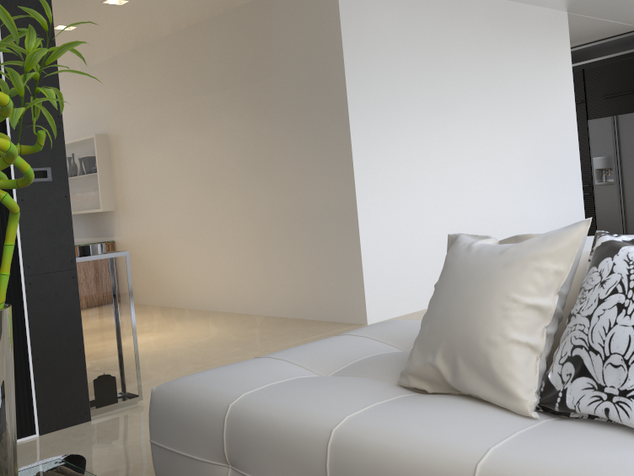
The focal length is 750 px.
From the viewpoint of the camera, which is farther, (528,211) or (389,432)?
(528,211)

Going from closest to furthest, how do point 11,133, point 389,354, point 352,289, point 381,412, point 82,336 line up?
point 381,412
point 389,354
point 11,133
point 82,336
point 352,289

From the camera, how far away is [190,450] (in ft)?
8.22

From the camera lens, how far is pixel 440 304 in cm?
226

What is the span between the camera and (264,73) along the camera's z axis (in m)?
6.70

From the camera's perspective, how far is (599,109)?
1087 cm

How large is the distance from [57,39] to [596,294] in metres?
6.76

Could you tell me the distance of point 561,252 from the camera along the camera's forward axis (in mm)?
2084

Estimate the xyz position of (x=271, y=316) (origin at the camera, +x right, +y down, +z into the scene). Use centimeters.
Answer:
(-43, 73, 694)

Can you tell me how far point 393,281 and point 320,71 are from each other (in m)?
1.86

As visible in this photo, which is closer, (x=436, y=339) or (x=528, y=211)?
(x=436, y=339)

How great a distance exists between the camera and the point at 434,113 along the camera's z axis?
6.83 metres

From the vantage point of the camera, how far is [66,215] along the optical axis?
3.88 metres

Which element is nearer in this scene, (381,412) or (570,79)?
(381,412)

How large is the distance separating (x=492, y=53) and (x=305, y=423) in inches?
242

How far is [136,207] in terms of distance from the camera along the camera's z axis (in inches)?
335

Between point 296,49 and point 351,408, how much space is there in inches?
186

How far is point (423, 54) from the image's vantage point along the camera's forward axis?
6734mm

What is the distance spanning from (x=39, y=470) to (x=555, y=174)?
286 inches

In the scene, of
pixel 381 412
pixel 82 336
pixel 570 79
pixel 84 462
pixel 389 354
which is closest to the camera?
pixel 381 412

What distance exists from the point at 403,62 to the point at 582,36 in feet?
16.2

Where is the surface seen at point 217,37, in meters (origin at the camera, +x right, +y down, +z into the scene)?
(-0.97, -1.94, 7.13)

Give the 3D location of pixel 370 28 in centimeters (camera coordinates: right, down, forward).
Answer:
(45, -176, 624)
